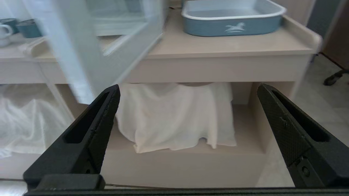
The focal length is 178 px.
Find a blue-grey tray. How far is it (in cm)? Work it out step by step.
Position in the image: (231, 20)
Endpoints: (182, 18), (282, 18)
Size in the image = 282 − 182 = 100 px
Physical size ≈ 32.3 cm
Depth = focal length × physical size / size in the image = 178 × 32.3 / 100 = 57.5 cm
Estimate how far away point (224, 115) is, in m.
0.793
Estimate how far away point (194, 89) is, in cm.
70.3
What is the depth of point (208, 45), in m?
0.537
